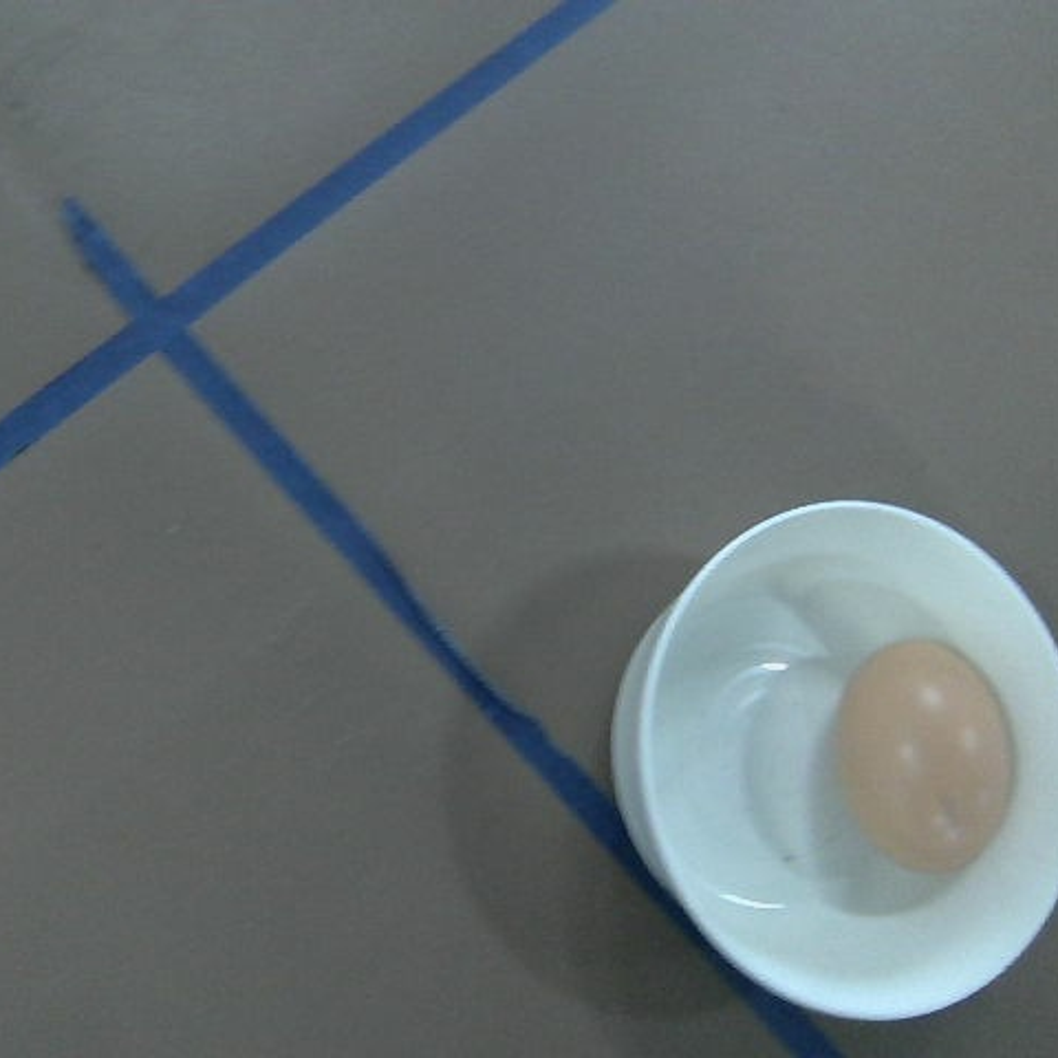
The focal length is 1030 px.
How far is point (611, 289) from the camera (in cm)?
31.0
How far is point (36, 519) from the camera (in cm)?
25.8
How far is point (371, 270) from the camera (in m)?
0.29
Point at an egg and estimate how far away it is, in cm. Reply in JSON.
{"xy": [924, 728], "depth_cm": 26.7}
